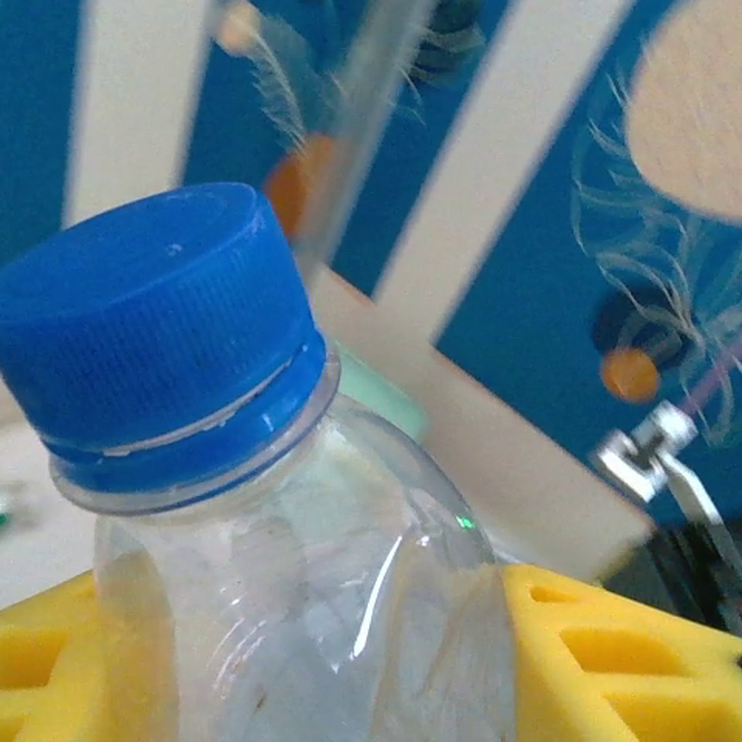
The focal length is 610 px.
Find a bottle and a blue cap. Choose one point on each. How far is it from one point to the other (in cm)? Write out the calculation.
Bottle: at (299, 583), depth ~ 6.7 cm
Blue cap: at (155, 316), depth ~ 6.0 cm
Difference across the image ~ 3.2 cm
Depth difference = 6.7 - 6.0 = 0.7 cm
Distance = sqrt(difference across the image**2 + depth difference**2) = sqrt(3.2**2 + 0.7**2) = 3.3 cm
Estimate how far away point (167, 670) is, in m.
0.064
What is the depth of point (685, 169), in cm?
61.4
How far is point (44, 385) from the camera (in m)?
0.063
